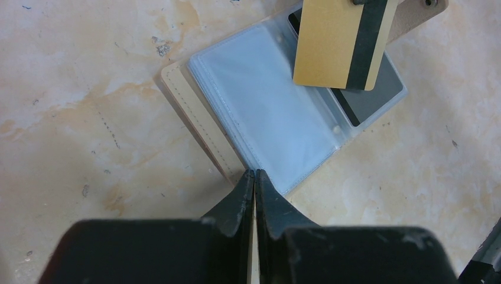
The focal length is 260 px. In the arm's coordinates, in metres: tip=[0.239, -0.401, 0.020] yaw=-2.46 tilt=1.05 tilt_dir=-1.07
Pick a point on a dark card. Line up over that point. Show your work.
Dark card: pixel (368, 98)
Where the gripper would land: (250, 175)
Offset right in the picture ≈ 0.080 m
Offset up in the picture ≈ 0.052 m
Picture right, in the arm's axes = (cos(yaw), sin(yaw)) = (cos(-2.46), sin(-2.46)) = (-0.777, -0.630)
Picture up, in the arm's axes = (-sin(yaw), cos(yaw)) = (0.630, -0.777)
Move = offset right × picture right + offset up × picture up = 0.080 × (-0.777, -0.630) + 0.052 × (0.630, -0.777) = (-0.029, -0.091) m
New position = tip + move = (0.239, -0.401) + (-0.029, -0.091) = (0.210, -0.492) m
Length of the move = √((-0.029)² + (-0.091)²) = 0.096 m
Lined up before the move (within 0.02 m)? 0.096 ≥ 0.02, so no
